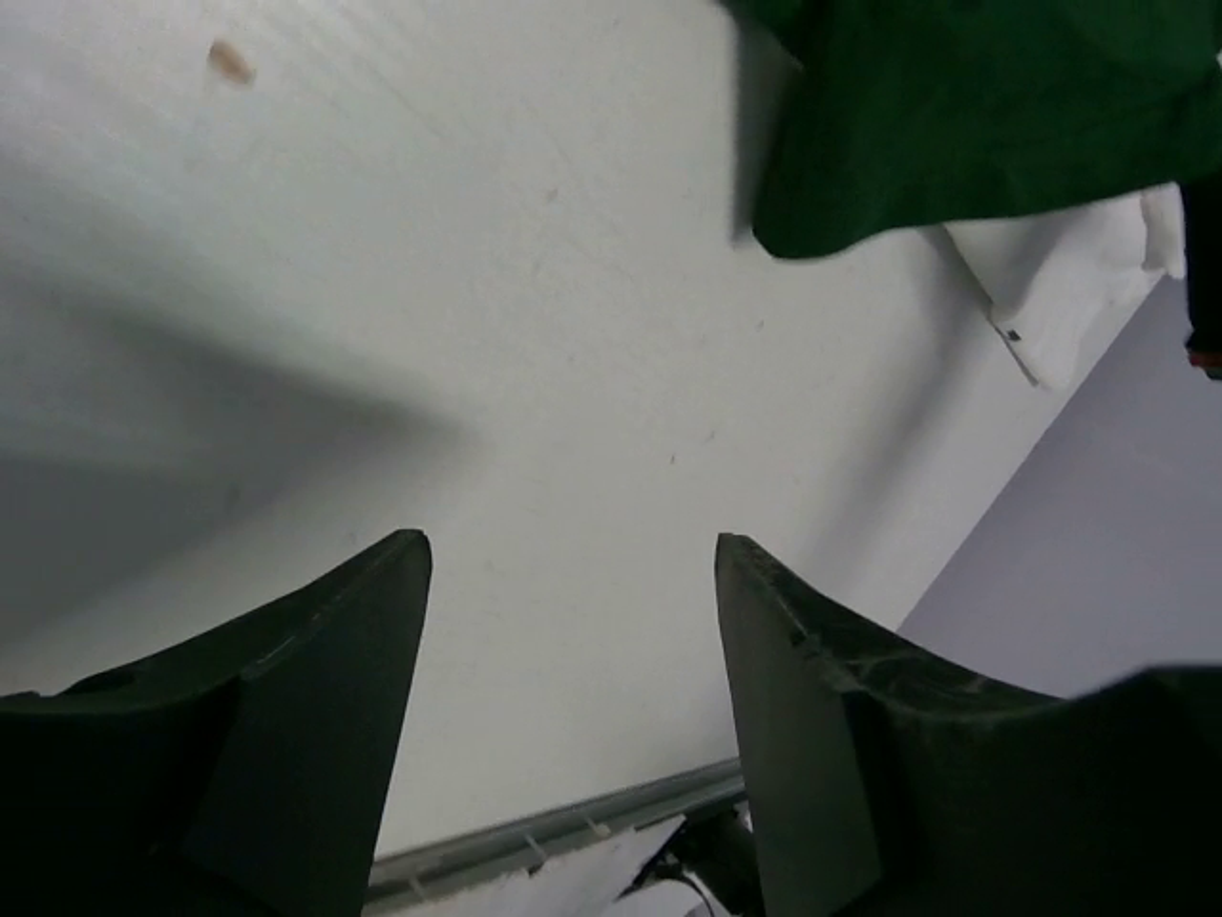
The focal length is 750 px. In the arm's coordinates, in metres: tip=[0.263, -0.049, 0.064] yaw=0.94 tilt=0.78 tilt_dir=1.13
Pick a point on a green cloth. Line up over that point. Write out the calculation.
Green cloth: at (936, 109)
Where the gripper would land: (422, 428)
Gap right in the picture: about 0.151 m
Gap up in the picture: about 0.046 m
Picture right, in the arm's axes = (cos(yaw), sin(yaw)) = (cos(0.94), sin(0.94)) = (0.590, 0.808)
Picture up, in the arm's axes = (-sin(yaw), cos(yaw)) = (-0.808, 0.590)
Move = gap right * picture right + gap up * picture up = 0.151 * (0.590, 0.808) + 0.046 * (-0.808, 0.590) = (0.052, 0.149) m
Goal = tip + move = (0.263, -0.049) + (0.052, 0.149) = (0.315, 0.100) m
Length of the move = sqrt(0.052^2 + 0.149^2) = 0.158 m
Already lined up (within 0.02 m)? 0.158 >= 0.02, so no
